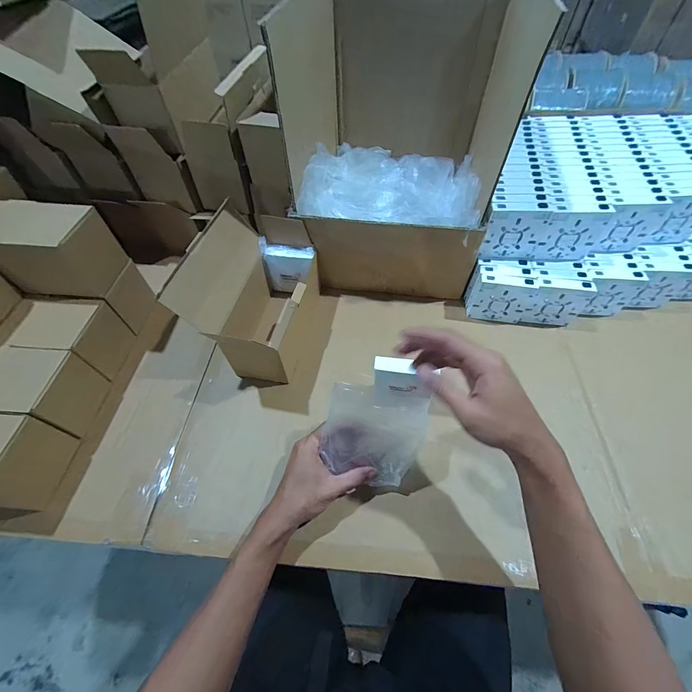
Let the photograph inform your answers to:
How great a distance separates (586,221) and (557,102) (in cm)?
231.1

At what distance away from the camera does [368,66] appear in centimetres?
58.9

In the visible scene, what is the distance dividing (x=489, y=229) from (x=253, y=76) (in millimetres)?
437

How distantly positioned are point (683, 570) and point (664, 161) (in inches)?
23.24

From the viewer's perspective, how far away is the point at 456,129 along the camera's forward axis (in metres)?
0.629

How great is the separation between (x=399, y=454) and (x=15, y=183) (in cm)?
75.5

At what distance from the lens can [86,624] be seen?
2.886 feet

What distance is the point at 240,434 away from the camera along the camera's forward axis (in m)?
0.469

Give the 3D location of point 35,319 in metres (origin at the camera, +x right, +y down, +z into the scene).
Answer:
(-0.447, -0.038, 0.470)

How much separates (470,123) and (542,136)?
0.129 metres

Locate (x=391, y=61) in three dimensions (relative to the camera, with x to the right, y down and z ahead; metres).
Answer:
(0.079, -0.500, 0.583)

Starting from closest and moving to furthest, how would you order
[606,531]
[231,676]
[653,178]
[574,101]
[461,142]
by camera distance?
1. [231,676]
2. [606,531]
3. [653,178]
4. [461,142]
5. [574,101]

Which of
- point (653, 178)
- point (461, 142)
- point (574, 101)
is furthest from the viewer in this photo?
point (574, 101)

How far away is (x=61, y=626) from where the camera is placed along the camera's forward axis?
87.6 centimetres

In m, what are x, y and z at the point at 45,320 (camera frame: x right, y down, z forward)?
(-0.432, -0.035, 0.470)

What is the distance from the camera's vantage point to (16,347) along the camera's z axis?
44.0 cm

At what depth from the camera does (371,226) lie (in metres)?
0.510

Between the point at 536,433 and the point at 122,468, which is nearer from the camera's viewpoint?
the point at 536,433

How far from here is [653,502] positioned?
1.330 feet

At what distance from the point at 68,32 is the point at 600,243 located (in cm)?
92.3

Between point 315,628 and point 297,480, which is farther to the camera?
point 315,628

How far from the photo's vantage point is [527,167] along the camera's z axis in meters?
0.532
